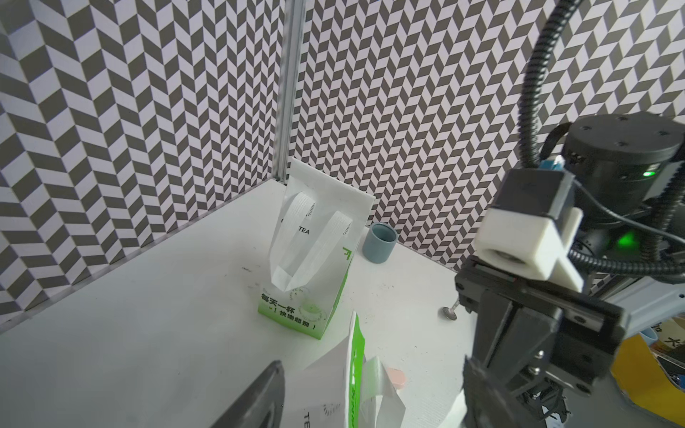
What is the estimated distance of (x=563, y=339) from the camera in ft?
0.536

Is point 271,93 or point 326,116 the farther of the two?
point 326,116

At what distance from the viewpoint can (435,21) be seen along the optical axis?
1.637 ft

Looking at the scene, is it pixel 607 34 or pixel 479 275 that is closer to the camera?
pixel 479 275

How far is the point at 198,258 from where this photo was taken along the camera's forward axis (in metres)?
0.457

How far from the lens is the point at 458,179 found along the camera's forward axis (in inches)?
25.21

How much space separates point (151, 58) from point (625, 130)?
53.0cm

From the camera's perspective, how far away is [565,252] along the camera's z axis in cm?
12.4

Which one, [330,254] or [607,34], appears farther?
[607,34]

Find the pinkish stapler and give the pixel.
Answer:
(395, 378)

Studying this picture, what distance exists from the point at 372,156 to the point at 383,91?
0.156 m

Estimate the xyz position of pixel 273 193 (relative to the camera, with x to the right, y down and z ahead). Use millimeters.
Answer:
(-255, -94, 677)

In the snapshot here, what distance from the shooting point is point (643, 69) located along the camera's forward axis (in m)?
0.440

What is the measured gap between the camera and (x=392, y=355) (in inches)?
17.55

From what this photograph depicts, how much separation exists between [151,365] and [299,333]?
0.200 m

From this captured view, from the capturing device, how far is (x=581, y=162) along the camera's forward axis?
159mm

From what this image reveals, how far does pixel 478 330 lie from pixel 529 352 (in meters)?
0.029

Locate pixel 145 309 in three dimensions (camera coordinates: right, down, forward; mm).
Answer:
(-335, 115, 367)
